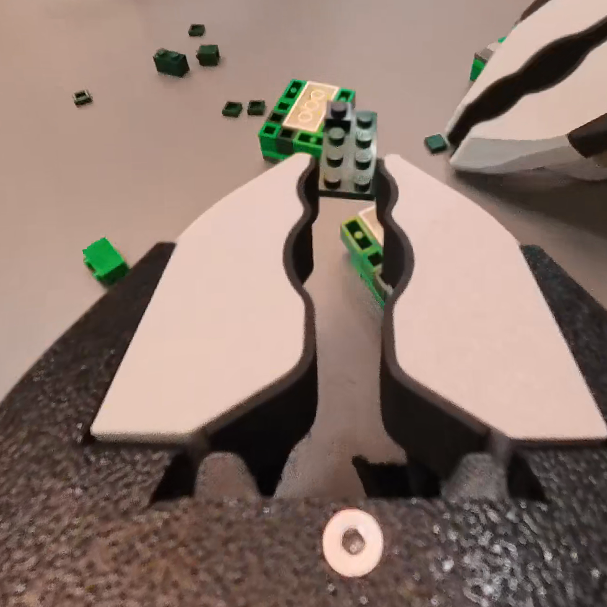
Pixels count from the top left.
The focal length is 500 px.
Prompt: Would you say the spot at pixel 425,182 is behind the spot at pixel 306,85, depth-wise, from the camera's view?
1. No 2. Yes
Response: 1. No

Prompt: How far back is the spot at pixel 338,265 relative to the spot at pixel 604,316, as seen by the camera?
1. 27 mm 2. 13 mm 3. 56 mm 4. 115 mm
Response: 4. 115 mm

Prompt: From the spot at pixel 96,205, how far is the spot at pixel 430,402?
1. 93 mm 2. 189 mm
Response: 2. 189 mm

